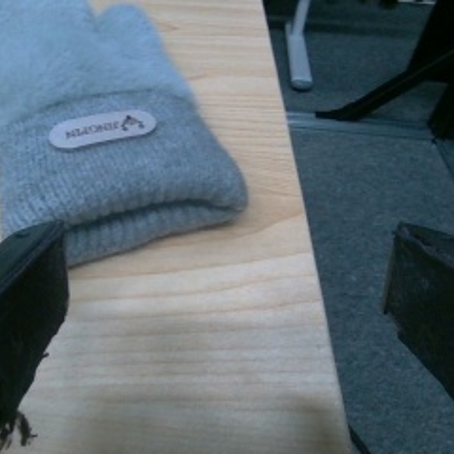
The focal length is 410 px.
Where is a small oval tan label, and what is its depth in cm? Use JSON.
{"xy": [84, 131], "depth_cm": 14.3}
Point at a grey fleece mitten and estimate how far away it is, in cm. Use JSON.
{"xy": [114, 165], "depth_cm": 13.3}
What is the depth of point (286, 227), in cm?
16.1
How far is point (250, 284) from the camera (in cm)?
14.3
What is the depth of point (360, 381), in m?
0.738
